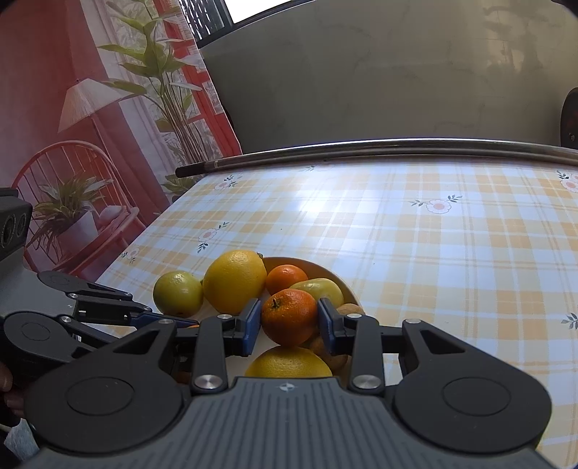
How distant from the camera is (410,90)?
109.5 centimetres

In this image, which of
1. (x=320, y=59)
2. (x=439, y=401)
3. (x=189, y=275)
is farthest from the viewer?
(x=320, y=59)

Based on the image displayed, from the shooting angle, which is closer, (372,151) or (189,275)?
(189,275)

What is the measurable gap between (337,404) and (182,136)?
3.272ft

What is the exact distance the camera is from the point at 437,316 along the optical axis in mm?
184

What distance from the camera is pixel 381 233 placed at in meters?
0.28

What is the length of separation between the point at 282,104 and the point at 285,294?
155.5 centimetres

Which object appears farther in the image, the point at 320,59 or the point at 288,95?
the point at 288,95

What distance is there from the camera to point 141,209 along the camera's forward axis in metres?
0.81

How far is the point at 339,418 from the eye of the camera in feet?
0.14

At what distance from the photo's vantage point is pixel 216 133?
0.98 m

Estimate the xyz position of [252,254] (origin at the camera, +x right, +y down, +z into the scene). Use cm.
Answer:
(-3.1, 1.5, 24.4)

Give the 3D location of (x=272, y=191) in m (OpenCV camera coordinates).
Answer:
(-0.023, -0.076, 0.440)

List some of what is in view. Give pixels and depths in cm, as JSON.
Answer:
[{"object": "tangerine", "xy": [289, 316], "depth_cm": 13.5}, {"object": "counter", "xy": [433, 245], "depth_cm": 24.2}]

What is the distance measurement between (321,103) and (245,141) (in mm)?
623

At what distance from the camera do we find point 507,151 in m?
0.30

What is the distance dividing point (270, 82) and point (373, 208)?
1.39m

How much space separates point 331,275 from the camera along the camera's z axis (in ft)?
0.72
